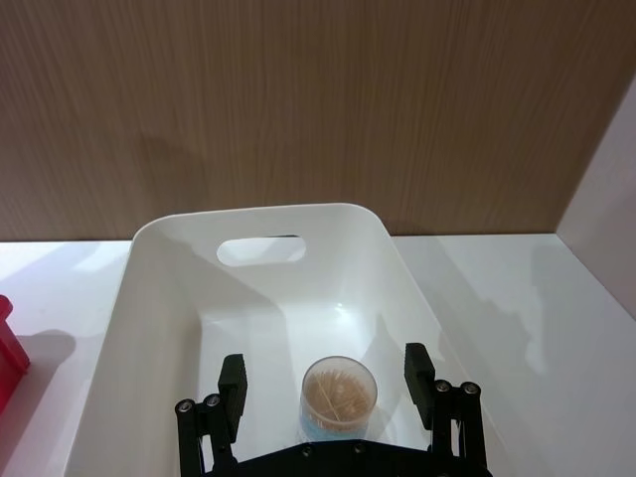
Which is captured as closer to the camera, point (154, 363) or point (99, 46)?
point (154, 363)

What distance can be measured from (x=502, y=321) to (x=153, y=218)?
40.7 centimetres

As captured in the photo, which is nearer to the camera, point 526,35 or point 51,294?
point 526,35

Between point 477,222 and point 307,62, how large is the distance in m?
0.29

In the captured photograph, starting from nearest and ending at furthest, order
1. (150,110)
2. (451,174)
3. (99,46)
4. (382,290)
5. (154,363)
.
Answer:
1. (154,363)
2. (382,290)
3. (99,46)
4. (150,110)
5. (451,174)

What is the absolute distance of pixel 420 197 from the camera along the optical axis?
0.47 meters

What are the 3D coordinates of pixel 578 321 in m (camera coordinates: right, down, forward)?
(0.272, 0.085, 0.401)

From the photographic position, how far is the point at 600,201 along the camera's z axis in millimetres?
441

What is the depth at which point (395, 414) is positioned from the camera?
0.31 meters

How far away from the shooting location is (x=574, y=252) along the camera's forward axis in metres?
0.48

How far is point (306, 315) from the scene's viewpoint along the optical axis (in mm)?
386

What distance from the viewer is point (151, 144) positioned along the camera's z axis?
0.41m

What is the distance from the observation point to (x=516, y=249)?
0.49m

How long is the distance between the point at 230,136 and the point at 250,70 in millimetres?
72

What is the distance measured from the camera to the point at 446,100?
0.40 meters

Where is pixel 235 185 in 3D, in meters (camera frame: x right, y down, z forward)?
(-0.093, -0.061, 0.447)

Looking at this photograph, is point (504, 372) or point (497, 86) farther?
point (497, 86)

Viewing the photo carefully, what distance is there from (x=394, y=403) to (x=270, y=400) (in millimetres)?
100

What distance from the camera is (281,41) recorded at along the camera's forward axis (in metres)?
0.36

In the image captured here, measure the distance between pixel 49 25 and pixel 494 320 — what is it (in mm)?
499

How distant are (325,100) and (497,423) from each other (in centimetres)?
33.0

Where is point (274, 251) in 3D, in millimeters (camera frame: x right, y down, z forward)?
(-50, 16, 474)

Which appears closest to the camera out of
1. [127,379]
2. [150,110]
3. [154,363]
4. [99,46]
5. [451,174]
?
[127,379]
